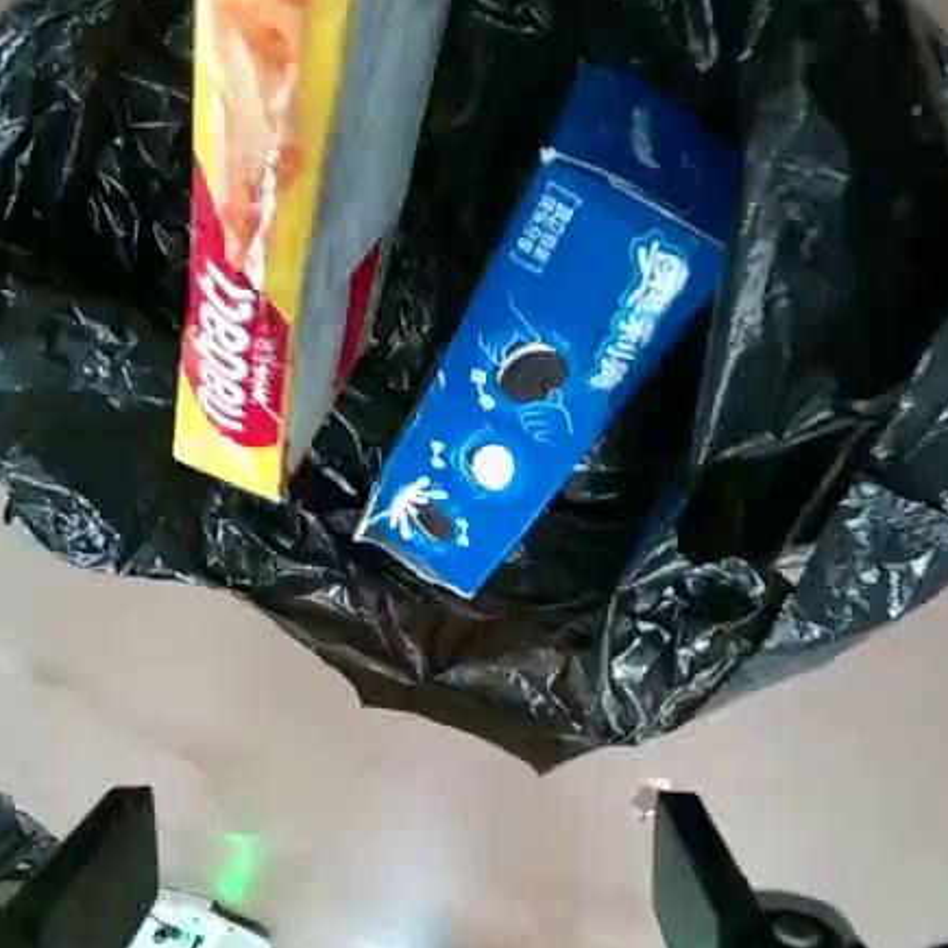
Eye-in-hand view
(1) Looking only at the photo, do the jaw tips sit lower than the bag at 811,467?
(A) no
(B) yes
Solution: B
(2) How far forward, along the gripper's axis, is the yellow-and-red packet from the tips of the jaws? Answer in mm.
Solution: 13 mm
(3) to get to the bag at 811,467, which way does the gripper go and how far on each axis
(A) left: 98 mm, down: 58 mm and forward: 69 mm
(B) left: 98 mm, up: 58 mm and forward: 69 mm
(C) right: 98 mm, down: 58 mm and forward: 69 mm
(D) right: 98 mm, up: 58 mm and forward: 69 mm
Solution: D
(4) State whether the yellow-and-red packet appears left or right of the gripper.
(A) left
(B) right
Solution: A
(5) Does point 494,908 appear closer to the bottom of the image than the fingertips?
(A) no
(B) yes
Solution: B
